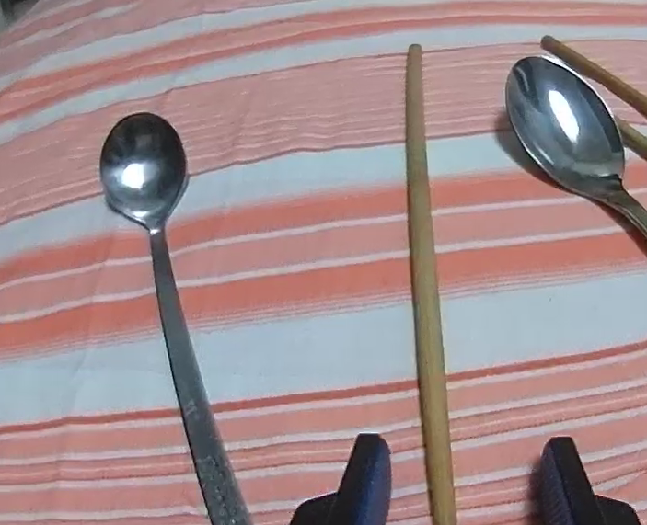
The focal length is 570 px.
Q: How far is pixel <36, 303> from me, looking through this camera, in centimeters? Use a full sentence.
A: The distance from the camera to pixel <36, 303> is 18.5 cm.
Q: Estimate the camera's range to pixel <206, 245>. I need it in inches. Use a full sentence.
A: Along the camera's viewing axis, pixel <206, 245> is 7.4 in out.
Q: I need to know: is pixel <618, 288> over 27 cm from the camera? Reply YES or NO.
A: NO
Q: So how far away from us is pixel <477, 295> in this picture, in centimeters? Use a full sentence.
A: The z-distance from the camera to pixel <477, 295> is 15.3 cm.
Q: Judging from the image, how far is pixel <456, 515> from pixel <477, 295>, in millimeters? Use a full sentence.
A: The vector from pixel <456, 515> to pixel <477, 295> has a length of 64 mm.
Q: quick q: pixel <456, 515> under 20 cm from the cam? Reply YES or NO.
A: YES
